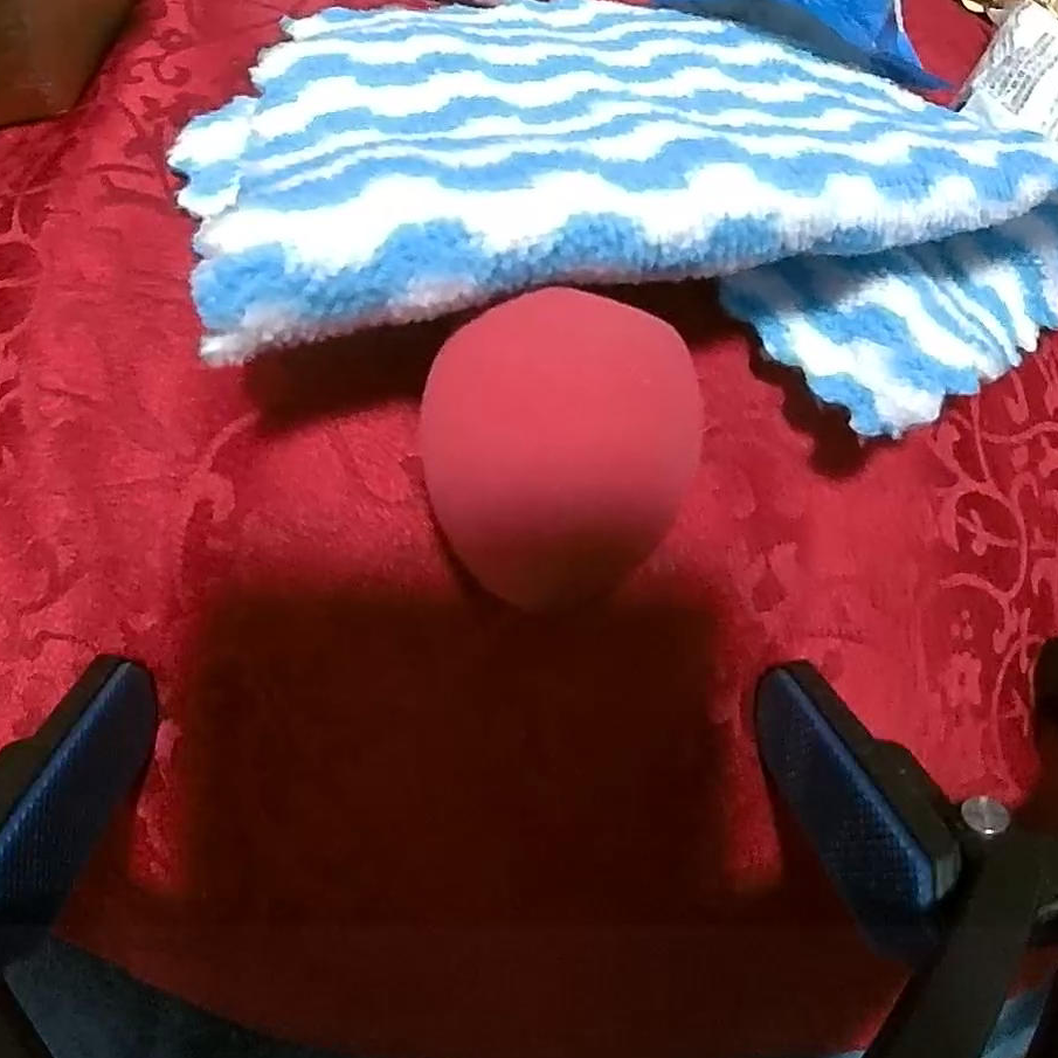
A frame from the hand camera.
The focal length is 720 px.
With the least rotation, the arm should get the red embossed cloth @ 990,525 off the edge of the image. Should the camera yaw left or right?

Left

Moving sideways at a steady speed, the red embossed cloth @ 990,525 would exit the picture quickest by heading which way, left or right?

Right

